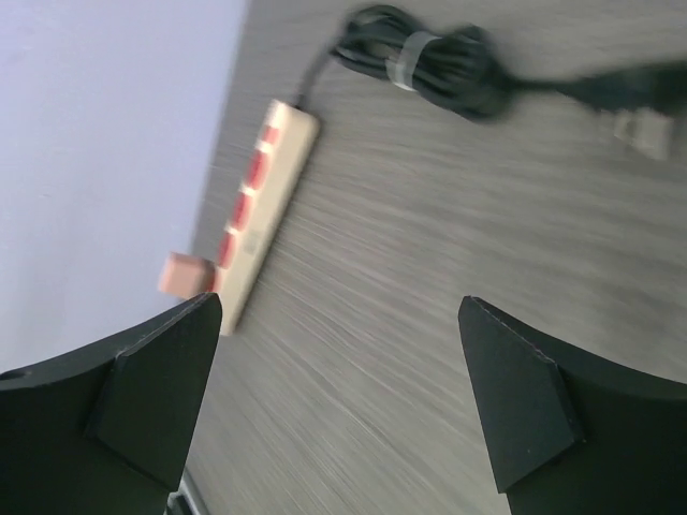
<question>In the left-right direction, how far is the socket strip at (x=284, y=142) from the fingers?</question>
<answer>0.05 meters left</answer>
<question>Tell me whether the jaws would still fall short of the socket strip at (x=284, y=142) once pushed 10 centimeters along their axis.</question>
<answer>yep</answer>
